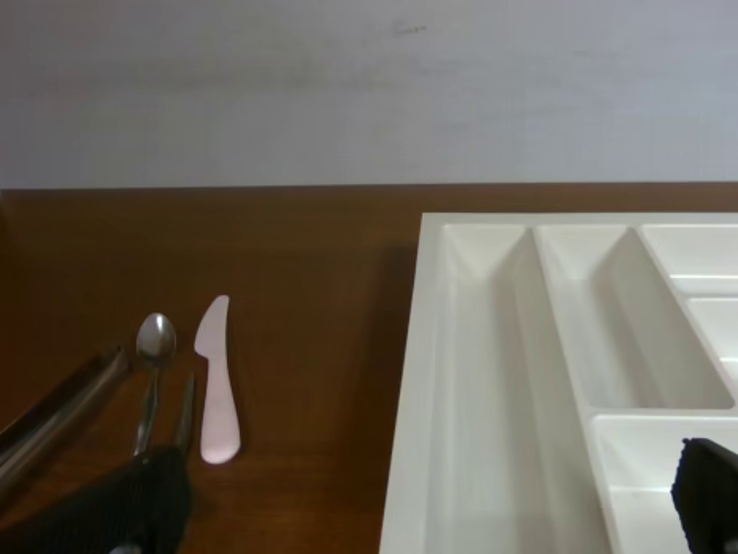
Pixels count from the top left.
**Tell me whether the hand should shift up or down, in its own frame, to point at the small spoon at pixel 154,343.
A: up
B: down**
B

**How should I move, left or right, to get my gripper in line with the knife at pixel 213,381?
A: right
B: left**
B

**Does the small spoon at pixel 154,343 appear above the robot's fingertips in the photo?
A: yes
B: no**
A

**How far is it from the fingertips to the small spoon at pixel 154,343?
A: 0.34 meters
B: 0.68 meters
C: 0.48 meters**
A

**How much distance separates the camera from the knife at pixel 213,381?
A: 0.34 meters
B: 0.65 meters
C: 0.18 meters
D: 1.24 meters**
A

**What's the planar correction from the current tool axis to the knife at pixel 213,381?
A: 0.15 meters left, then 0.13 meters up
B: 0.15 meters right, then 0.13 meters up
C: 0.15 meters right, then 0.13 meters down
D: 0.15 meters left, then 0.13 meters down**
D

